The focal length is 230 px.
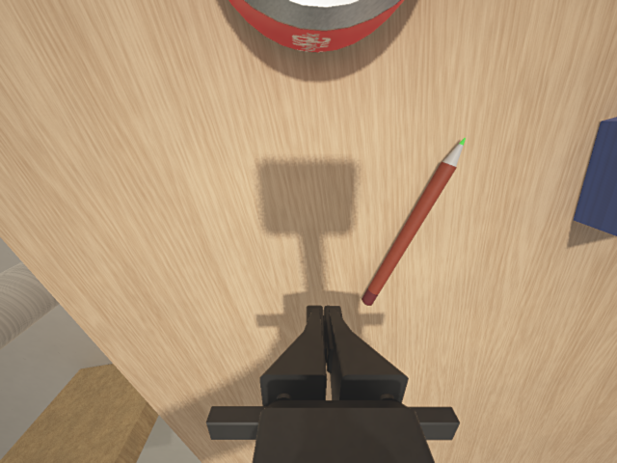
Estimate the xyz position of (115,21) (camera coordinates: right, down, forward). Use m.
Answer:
(-0.077, -0.083, 0.091)

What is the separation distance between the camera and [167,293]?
0.497 feet

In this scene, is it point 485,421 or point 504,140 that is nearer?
point 504,140

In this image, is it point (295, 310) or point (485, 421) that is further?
point (485, 421)

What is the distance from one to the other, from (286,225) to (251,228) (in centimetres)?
2.1

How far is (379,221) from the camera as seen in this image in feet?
0.439

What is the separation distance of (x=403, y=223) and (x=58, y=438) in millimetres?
1556

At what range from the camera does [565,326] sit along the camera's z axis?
0.180 m

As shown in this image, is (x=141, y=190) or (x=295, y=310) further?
(x=295, y=310)

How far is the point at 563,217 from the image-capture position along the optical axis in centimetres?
13.7

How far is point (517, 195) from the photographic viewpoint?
5.11 inches

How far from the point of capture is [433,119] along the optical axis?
111 mm

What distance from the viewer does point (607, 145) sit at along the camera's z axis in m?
0.113

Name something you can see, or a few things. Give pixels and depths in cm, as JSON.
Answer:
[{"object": "pen", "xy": [414, 223], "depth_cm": 12.7}]

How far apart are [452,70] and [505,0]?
28 millimetres

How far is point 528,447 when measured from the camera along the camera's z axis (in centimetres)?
27.3

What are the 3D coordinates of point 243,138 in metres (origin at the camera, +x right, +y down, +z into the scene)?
(-0.032, -0.045, 0.111)

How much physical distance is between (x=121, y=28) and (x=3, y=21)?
45mm
